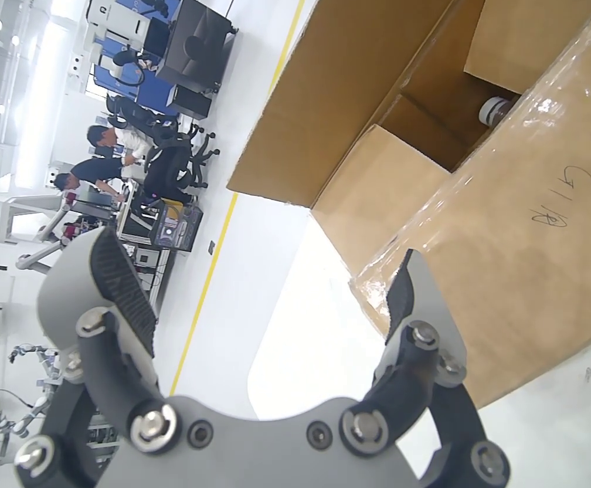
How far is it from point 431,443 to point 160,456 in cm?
39.4

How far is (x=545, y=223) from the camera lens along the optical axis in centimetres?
17.1

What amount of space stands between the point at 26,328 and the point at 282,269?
705.6 cm

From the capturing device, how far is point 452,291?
8.16 inches

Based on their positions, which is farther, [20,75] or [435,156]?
[20,75]

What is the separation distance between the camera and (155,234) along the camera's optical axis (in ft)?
9.171

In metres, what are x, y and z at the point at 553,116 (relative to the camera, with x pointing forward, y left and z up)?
(0.167, -0.152, 0.074)

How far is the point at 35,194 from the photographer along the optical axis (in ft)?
18.186

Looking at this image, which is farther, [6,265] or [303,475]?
[6,265]

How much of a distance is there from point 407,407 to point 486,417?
33.2 cm

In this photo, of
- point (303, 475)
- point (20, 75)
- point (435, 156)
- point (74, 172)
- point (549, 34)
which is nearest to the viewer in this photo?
point (303, 475)

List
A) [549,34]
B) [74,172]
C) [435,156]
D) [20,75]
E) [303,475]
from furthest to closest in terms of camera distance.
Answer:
1. [20,75]
2. [74,172]
3. [435,156]
4. [549,34]
5. [303,475]

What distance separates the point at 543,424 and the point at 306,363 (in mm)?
335

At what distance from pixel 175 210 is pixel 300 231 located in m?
1.765

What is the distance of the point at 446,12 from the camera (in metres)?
0.253

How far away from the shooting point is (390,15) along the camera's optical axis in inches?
9.25

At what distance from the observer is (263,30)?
8.141 feet

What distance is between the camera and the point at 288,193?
326mm

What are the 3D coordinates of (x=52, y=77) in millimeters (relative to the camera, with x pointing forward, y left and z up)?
(4893, 4967, 3442)

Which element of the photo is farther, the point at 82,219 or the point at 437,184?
the point at 82,219

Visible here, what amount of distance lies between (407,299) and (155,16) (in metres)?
4.168

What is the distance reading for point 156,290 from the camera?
11.142 feet

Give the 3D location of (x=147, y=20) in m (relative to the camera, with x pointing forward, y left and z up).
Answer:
(2.808, 1.645, 2.513)
